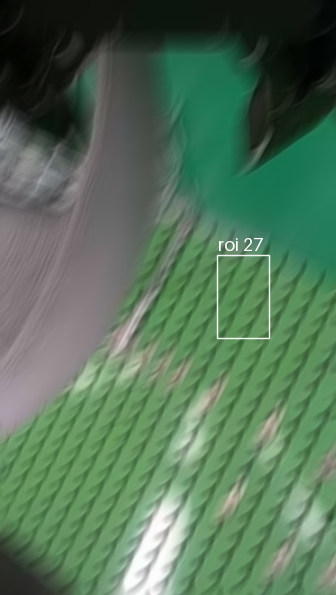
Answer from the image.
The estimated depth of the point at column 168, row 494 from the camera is 75.2 cm.
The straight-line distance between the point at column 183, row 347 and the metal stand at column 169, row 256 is 24.3 cm.
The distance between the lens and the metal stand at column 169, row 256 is 80.8 cm.
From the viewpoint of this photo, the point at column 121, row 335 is 81.9 cm away.
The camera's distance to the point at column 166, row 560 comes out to 73.4 cm.
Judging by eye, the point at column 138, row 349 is 81.0 cm from the camera.
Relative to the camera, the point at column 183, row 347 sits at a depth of 78.9 cm.
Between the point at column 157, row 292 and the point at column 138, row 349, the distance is 16.2 cm.
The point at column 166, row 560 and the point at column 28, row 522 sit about 38.0 cm from each other.
